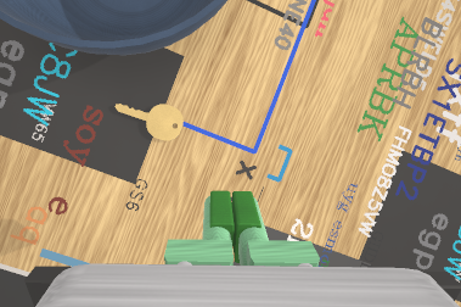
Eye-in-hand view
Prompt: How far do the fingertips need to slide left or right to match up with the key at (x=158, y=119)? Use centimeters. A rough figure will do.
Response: Just about 5 centimeters to the left.

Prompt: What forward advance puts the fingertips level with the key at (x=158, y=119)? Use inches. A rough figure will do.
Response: 3 inches along the approach axis.

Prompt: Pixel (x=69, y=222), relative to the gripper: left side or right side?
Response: That's left.

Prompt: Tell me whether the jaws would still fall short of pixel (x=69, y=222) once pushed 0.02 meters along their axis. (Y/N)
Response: Y

